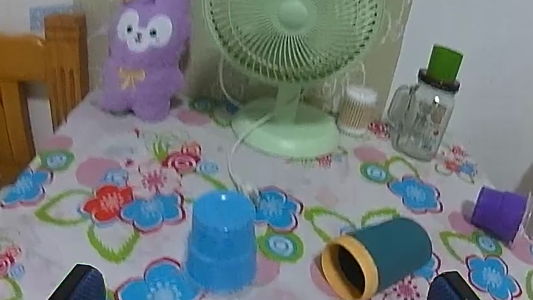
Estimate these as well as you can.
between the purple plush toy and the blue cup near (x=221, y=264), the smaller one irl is the blue cup.
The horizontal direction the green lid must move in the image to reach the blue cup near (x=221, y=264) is left.
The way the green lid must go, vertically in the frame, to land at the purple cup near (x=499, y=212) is down.
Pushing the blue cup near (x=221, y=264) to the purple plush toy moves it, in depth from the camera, farther
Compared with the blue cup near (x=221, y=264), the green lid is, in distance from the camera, farther.
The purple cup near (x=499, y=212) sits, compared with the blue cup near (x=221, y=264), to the right in the photo.
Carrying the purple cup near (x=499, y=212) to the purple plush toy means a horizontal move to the left in the frame.
